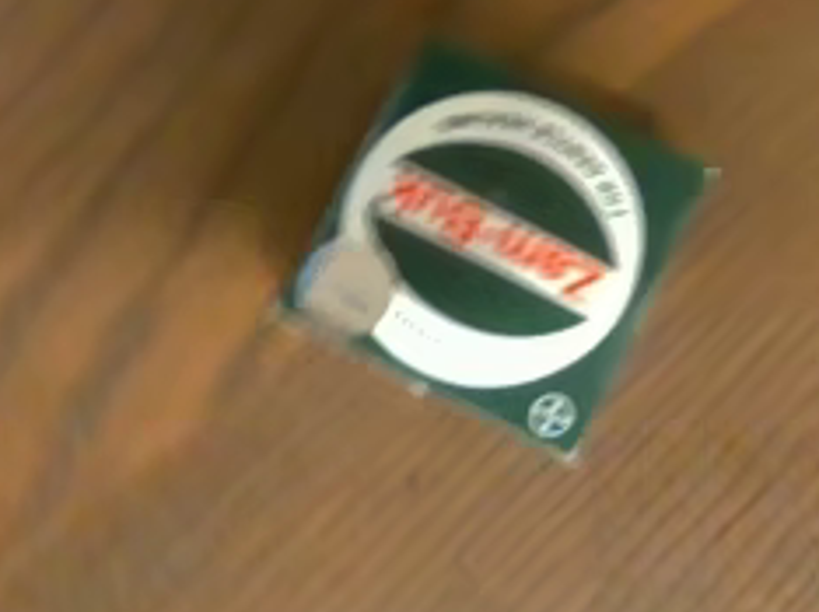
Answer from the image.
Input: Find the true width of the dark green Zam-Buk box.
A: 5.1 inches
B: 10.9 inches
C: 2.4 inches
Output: C
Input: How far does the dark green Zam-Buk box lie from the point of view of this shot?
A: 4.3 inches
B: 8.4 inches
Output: B
